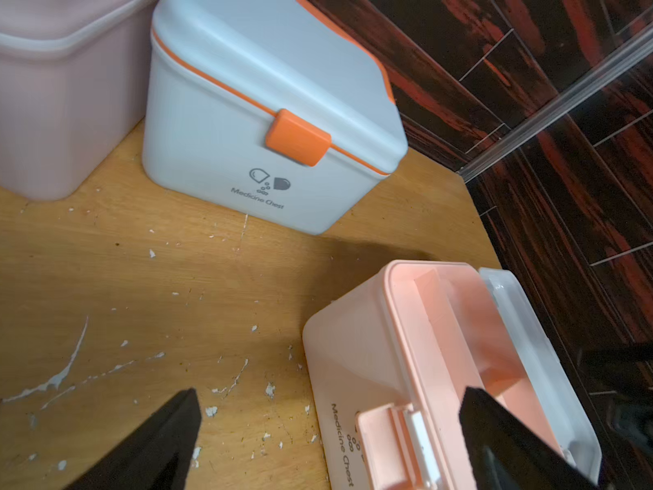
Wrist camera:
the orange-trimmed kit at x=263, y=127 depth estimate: 213 millimetres
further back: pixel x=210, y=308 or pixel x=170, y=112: Pixel x=210, y=308
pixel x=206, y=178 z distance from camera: 256 millimetres
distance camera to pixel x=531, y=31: 522 millimetres
